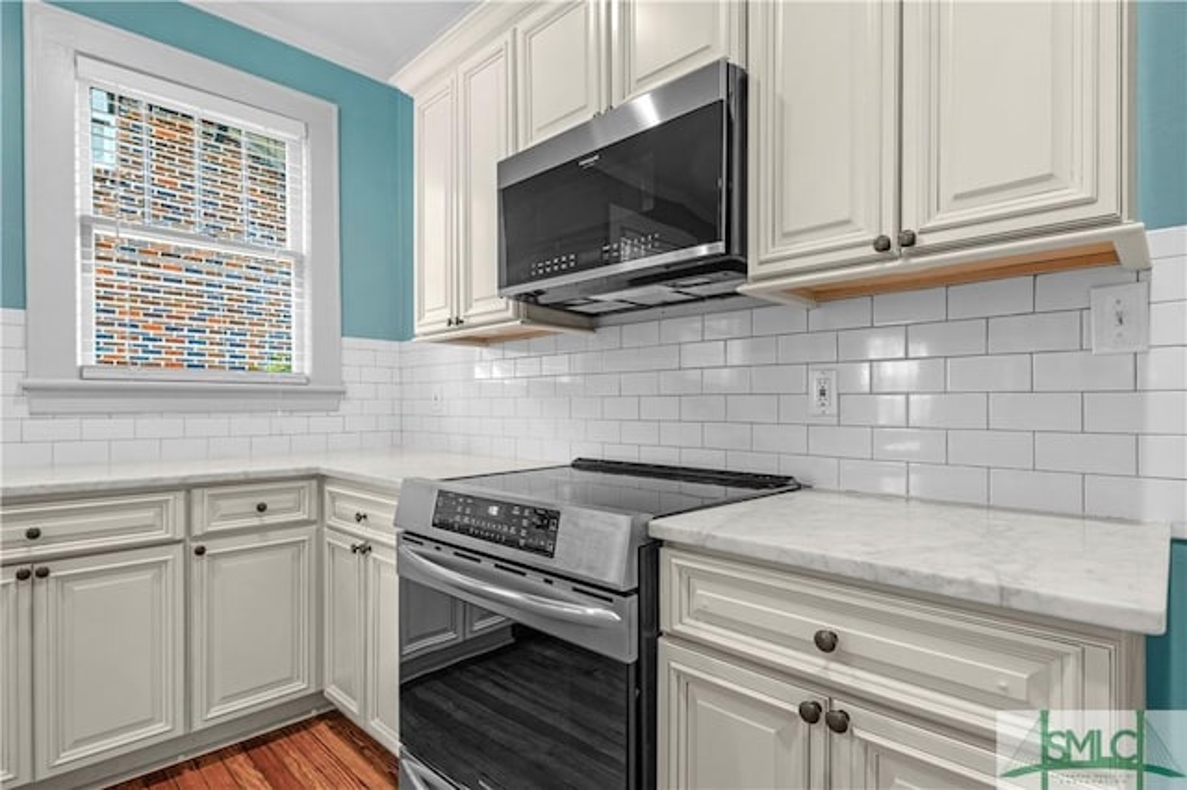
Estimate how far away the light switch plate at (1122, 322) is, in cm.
126.1
